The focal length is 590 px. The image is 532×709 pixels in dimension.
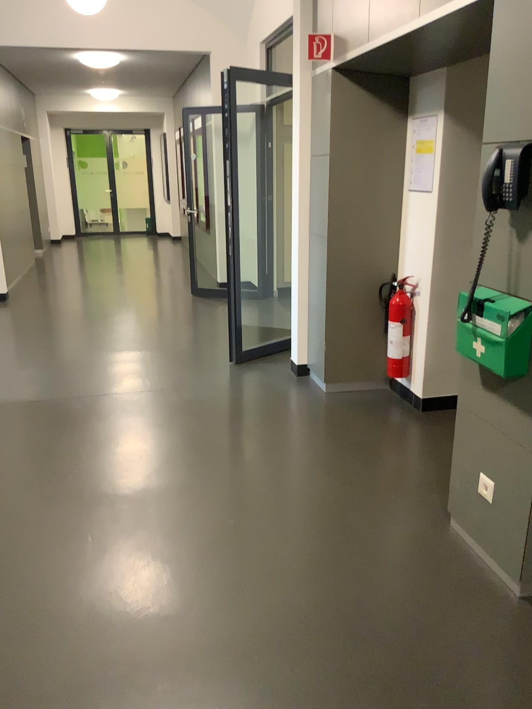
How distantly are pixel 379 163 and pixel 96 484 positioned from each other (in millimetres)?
2549

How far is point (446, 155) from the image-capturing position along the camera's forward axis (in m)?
3.36

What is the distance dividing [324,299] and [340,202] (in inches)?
25.7

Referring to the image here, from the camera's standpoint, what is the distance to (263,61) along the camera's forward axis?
464 centimetres

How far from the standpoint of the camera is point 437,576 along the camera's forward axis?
2268 millimetres

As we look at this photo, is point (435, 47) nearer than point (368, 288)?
Yes

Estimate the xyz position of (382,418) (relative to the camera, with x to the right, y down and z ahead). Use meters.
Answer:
(0.74, 0.45, 3.73)

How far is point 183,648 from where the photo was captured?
193cm

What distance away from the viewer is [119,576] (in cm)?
228

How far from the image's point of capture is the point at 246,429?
356 cm

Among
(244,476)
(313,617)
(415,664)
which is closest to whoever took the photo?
(415,664)

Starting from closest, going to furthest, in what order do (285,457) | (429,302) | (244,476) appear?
(244,476)
(285,457)
(429,302)

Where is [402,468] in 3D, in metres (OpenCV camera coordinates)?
(0.72, 0.64, 3.09)

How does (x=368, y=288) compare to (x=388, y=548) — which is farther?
(x=368, y=288)

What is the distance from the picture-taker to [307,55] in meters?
3.59

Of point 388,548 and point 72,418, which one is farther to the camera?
point 72,418

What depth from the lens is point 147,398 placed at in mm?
4008

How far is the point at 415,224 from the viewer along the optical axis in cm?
379

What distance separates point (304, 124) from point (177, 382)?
2.00m

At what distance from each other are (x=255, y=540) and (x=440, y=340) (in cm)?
187

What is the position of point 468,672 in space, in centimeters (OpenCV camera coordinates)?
(64, 102, 184)

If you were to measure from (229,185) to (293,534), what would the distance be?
2.82 metres

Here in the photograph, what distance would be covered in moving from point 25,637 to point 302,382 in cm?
270
